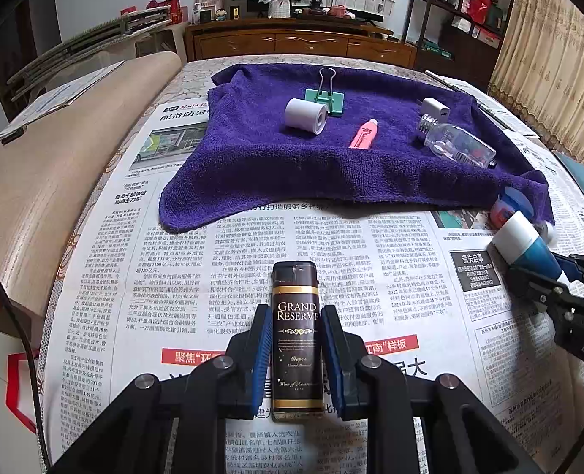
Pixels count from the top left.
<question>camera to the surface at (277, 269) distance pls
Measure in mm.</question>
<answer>133 mm</answer>
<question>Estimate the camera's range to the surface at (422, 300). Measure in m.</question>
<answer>0.134 m</answer>
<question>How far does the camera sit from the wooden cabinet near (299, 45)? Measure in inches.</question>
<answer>62.2 in</answer>
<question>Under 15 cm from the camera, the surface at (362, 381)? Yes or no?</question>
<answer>Yes</answer>
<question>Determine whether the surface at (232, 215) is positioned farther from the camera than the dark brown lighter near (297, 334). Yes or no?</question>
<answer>Yes</answer>
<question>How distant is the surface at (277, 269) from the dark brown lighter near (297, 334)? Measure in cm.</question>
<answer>3.6 cm</answer>
